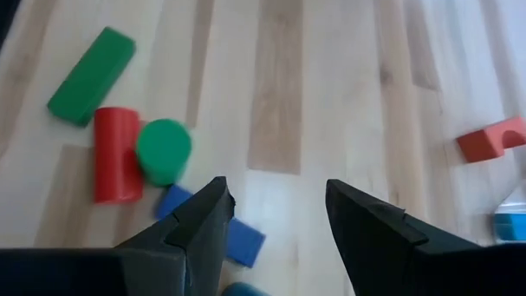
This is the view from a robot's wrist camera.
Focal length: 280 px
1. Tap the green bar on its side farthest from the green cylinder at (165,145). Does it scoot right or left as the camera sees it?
right
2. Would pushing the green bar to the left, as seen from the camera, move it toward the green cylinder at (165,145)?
no
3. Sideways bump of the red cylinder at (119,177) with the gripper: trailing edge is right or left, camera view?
right
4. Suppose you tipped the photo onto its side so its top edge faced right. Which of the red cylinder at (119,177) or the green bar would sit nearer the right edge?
the green bar
